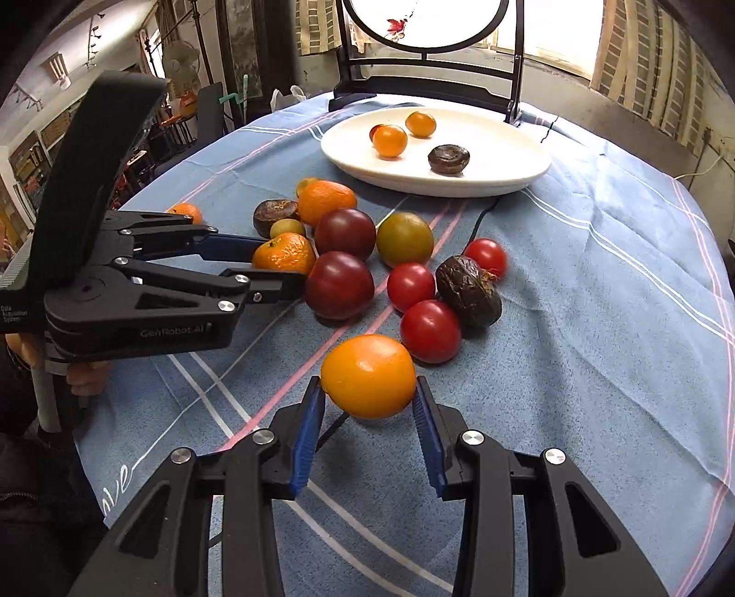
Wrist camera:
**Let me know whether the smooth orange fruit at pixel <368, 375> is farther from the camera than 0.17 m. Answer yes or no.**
No.

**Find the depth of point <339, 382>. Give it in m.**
It's about 0.104 m away.

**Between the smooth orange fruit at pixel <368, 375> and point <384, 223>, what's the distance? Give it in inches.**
Estimated: 4.4 in.

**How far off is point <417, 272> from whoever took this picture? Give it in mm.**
Point <417, 272> sits about 156 mm away.

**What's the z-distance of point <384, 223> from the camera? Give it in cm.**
It's roughly 17.7 cm from the lens.

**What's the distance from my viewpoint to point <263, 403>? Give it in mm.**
It's about 138 mm away.

